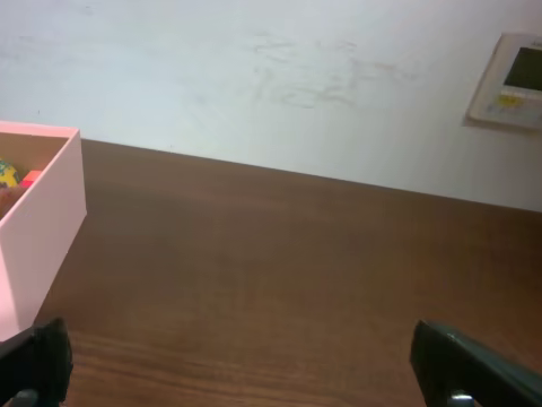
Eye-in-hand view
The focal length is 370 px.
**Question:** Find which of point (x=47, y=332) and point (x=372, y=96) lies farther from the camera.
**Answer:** Point (x=372, y=96) is further away.

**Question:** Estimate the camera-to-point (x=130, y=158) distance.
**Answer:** Roughly 56.0 cm from the viewpoint.

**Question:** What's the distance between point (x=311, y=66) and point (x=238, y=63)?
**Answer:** Estimated: 10.9 cm.

